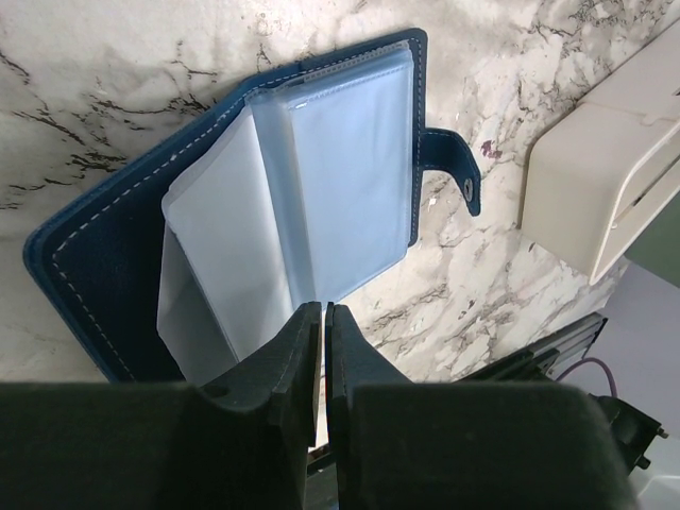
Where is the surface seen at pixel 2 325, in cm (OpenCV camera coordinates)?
(-9.5, 1.8, 11.5)

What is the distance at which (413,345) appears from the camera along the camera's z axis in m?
0.293

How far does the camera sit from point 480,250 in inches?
11.37

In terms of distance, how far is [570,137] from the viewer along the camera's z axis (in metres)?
0.251

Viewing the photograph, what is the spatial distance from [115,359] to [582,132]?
0.893 feet

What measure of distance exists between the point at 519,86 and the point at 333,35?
13.2 cm

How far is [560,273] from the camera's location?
44.4 centimetres

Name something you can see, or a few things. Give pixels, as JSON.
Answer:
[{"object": "navy wallet", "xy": [97, 267]}]

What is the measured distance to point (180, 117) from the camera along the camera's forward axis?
0.391 feet

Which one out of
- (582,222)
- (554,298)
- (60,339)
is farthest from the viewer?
(554,298)

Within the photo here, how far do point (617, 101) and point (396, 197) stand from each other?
0.615ft

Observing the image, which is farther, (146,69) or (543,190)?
(543,190)

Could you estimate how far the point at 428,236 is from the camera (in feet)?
0.776

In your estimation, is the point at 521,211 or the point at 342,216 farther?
the point at 521,211

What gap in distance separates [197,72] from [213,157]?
2.5cm

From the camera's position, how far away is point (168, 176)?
0.355 ft

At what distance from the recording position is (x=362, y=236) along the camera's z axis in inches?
6.98

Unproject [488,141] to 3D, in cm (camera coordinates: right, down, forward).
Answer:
(8.0, -6.6, 23.0)
